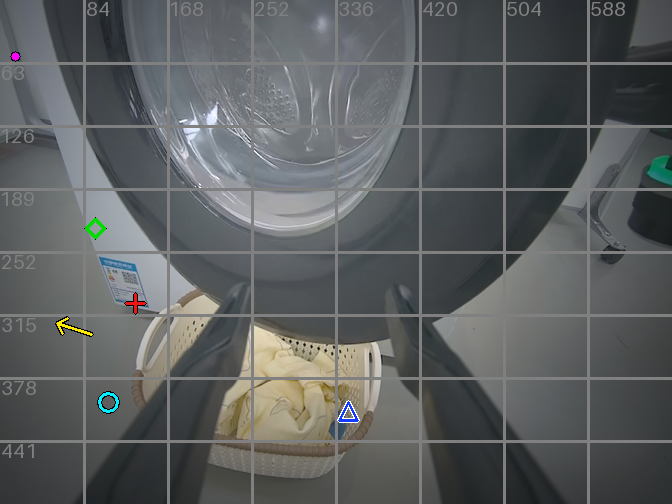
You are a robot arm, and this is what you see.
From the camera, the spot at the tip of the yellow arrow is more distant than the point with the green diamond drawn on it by 9 cm.
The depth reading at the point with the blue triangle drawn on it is 49 cm.
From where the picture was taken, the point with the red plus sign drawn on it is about 59 cm away.
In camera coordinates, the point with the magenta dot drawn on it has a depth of 93 cm.
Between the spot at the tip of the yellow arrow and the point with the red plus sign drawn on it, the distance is 15 cm.
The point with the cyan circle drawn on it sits 49 cm from the camera.
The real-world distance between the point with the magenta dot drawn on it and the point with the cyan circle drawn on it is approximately 112 cm.
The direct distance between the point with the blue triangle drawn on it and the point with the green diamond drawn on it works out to 46 cm.
